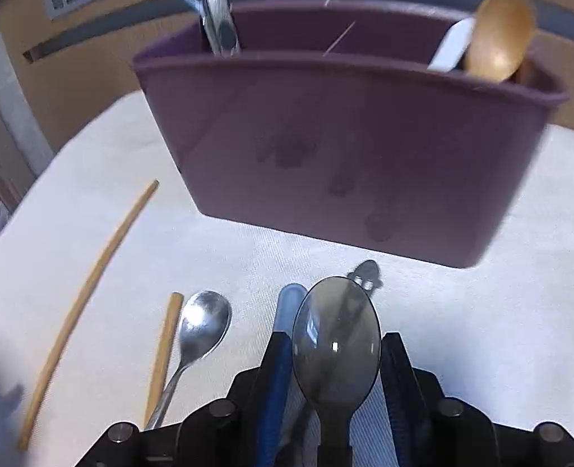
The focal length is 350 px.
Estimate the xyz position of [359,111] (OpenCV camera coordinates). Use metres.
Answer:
(0.024, -0.043, 0.115)

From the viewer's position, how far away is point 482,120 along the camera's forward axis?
96 mm

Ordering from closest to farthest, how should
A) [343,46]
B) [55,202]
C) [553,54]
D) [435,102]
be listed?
1. [435,102]
2. [343,46]
3. [553,54]
4. [55,202]

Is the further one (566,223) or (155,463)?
(566,223)

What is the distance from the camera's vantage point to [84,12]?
325mm

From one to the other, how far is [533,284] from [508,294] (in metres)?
0.017

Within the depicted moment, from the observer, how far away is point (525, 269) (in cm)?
14.9

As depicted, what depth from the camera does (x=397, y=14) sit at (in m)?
0.142

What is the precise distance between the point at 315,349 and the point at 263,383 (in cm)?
4.1

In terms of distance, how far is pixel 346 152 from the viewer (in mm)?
132

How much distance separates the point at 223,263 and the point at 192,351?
0.169ft

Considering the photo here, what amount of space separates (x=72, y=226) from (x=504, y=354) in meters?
0.291

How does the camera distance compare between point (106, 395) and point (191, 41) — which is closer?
point (106, 395)

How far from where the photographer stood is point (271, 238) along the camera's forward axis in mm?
191

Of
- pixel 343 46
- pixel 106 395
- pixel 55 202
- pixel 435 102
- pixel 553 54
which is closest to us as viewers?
pixel 435 102

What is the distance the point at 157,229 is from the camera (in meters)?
0.211

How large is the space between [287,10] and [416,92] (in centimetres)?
10.7

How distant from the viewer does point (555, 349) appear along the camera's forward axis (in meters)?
0.117

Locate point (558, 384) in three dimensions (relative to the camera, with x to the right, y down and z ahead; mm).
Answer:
(117, 66, 105)

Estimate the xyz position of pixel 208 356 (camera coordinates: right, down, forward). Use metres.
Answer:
(-0.038, 0.056, 0.151)

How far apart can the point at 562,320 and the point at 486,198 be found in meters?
0.077

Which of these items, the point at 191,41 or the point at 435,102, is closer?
the point at 435,102

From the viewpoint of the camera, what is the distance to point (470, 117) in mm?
97
